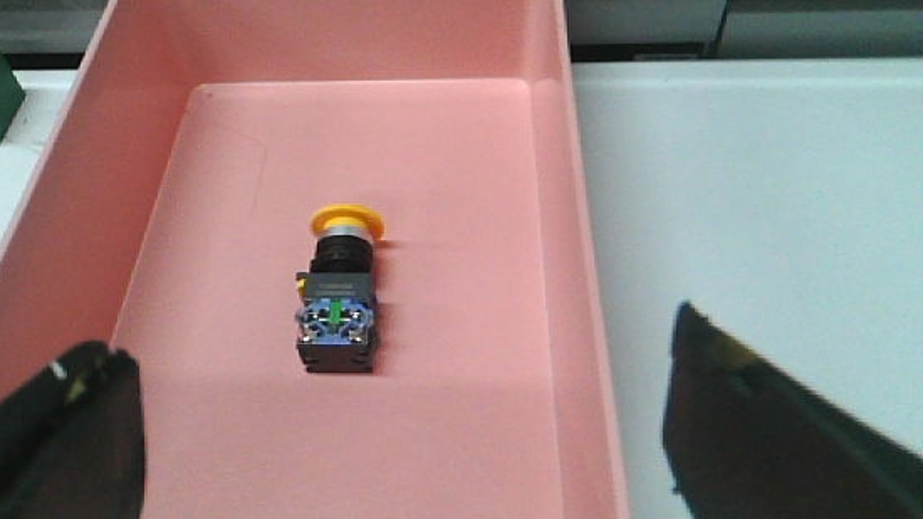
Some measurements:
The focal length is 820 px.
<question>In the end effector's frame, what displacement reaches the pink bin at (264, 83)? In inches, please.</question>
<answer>3.2 in to the left, then 2.5 in down, then 16.6 in forward.</answer>
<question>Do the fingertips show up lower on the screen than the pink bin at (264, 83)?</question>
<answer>Yes.</answer>
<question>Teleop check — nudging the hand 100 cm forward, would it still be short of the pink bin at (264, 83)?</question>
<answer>No.</answer>
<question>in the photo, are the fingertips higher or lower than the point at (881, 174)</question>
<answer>Lower.</answer>
